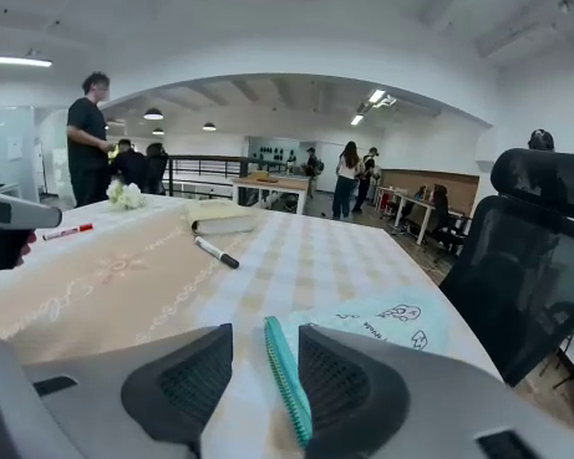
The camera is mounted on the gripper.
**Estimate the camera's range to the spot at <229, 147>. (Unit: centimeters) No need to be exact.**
470 centimeters

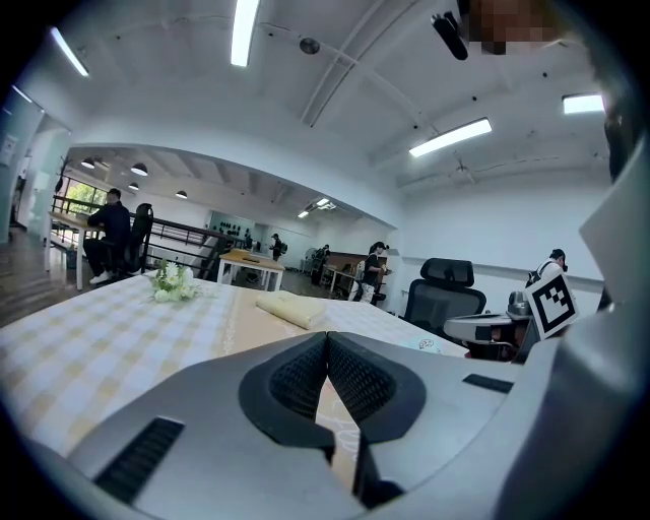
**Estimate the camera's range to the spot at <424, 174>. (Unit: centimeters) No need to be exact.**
318 centimeters

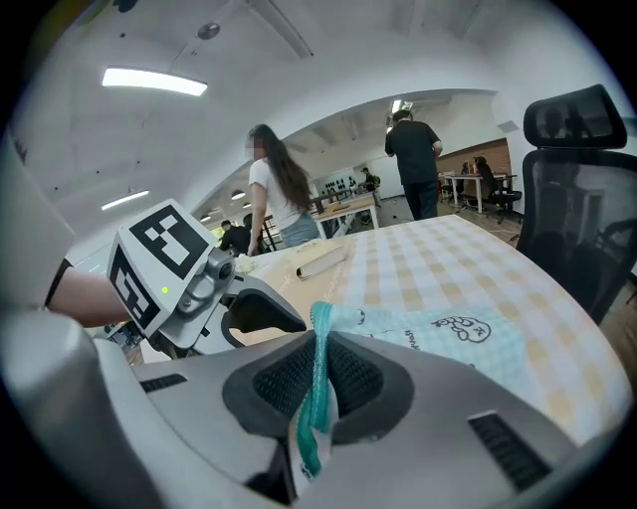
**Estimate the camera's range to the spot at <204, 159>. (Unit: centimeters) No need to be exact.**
269 centimeters

